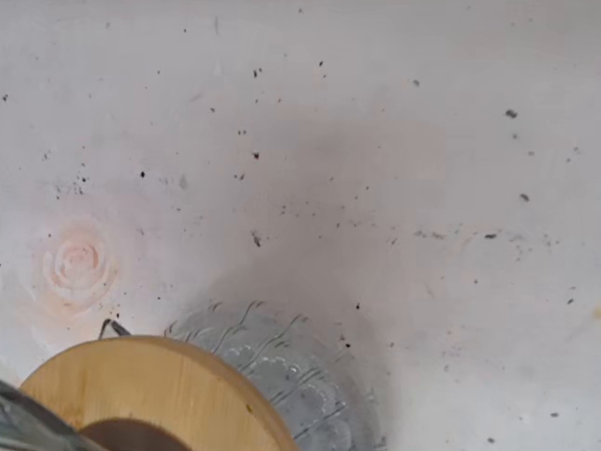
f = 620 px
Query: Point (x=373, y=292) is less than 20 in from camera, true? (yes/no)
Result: Yes.
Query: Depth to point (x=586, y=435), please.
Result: The range from the camera to point (x=586, y=435) is 9.0 in.
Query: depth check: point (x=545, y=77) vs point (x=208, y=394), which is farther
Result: Between point (x=545, y=77) and point (x=208, y=394), the one lying at greater depth is point (x=545, y=77).
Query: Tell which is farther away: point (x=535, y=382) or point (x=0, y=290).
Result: Of point (x=535, y=382) and point (x=0, y=290), the more remote from the camera is point (x=0, y=290).
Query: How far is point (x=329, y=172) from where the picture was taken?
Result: The scene depth at point (x=329, y=172) is 10.2 in.
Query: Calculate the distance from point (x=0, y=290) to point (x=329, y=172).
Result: In the real scene, point (x=0, y=290) and point (x=329, y=172) are separated by 6.6 in, point to point.
